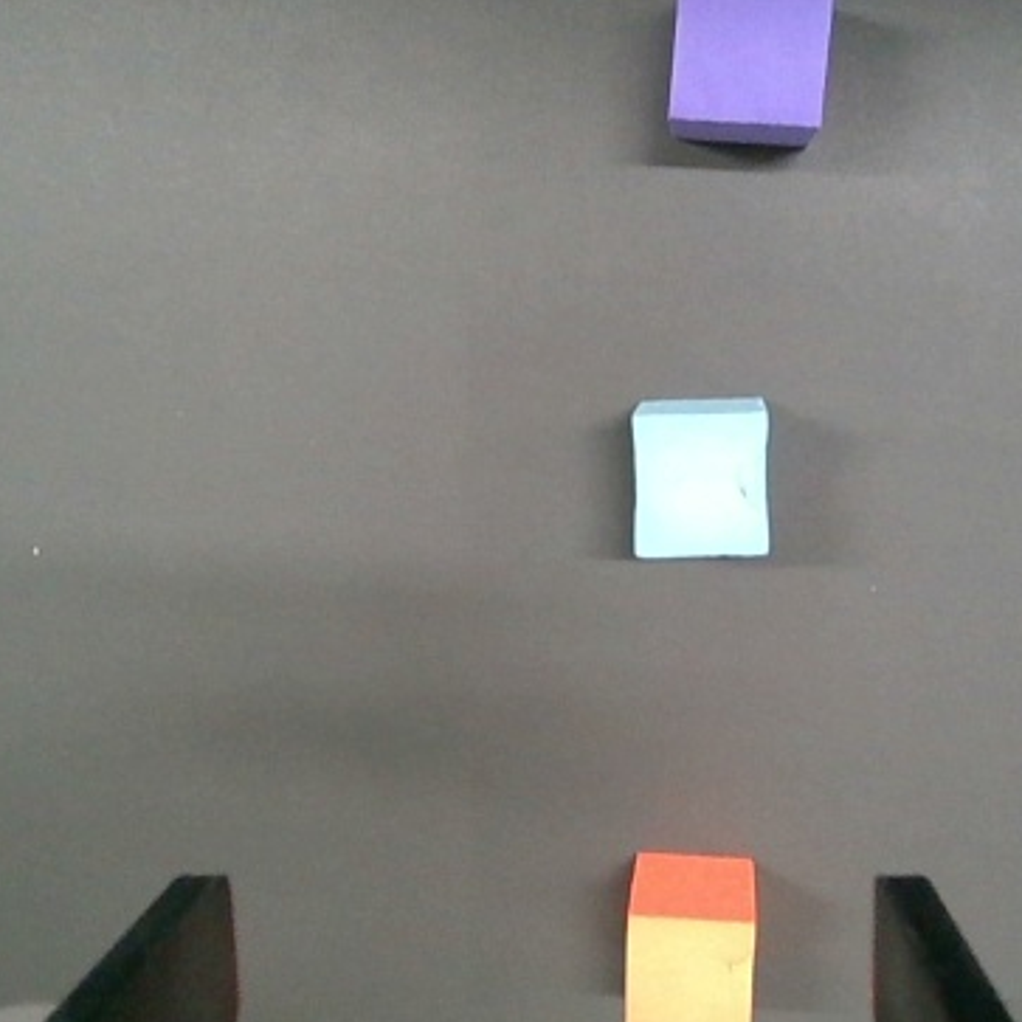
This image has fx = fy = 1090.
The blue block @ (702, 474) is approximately 56 mm in width.
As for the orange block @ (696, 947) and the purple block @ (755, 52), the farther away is the orange block.
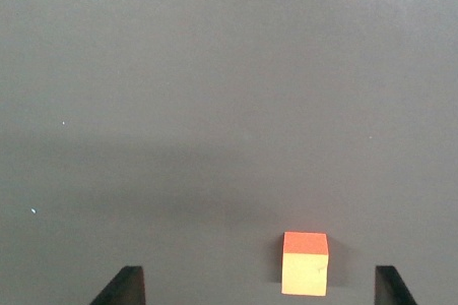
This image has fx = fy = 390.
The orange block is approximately 61 mm in width.
